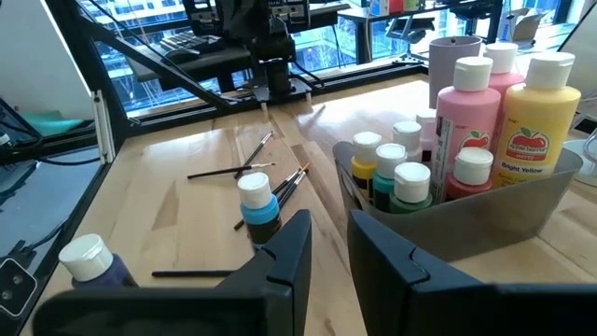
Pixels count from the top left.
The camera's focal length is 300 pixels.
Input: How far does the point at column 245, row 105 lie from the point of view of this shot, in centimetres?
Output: 69.5 cm
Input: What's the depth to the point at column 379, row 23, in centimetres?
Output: 338.8 cm
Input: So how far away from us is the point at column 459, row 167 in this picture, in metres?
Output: 0.256 m
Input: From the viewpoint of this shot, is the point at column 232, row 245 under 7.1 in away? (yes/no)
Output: No
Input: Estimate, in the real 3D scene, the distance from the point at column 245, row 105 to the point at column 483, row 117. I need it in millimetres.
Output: 536 mm
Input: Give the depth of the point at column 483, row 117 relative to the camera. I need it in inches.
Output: 10.0 in
